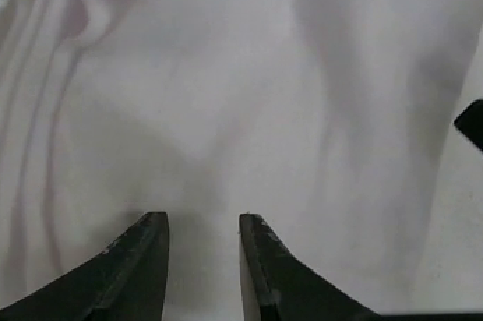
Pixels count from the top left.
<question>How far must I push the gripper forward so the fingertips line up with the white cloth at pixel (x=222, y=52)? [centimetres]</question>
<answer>5.7</answer>
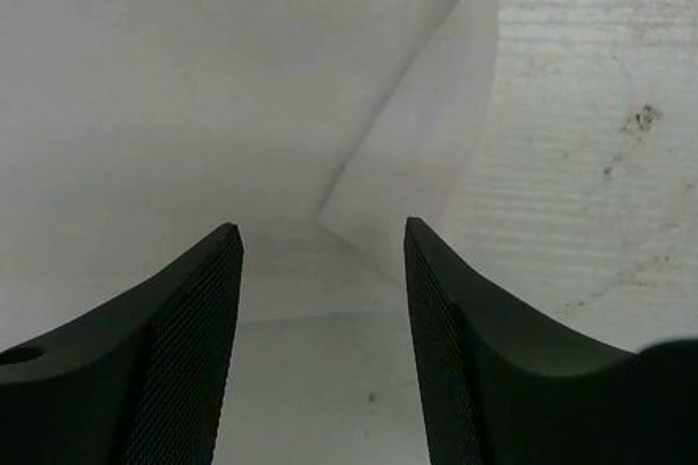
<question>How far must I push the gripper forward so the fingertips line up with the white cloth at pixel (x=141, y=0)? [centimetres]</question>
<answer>7.9</answer>
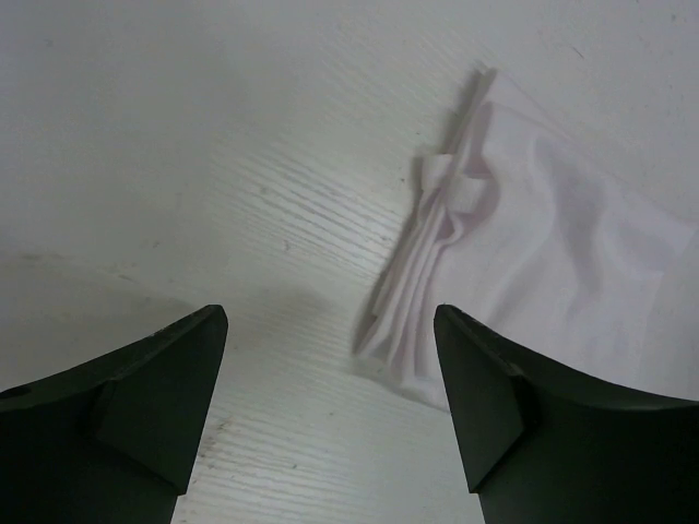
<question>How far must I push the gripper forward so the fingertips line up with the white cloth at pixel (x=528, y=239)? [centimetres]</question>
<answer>6.5</answer>
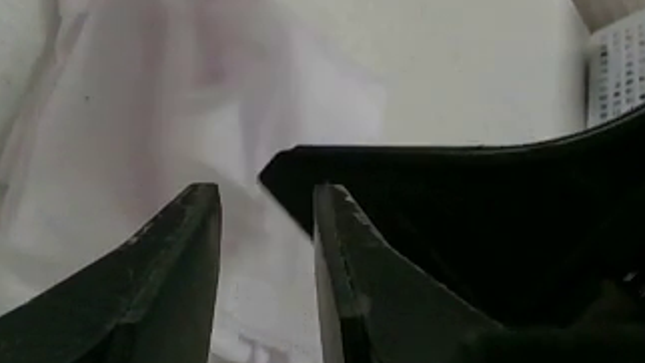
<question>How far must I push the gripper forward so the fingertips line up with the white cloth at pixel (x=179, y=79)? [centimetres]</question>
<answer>13.8</answer>
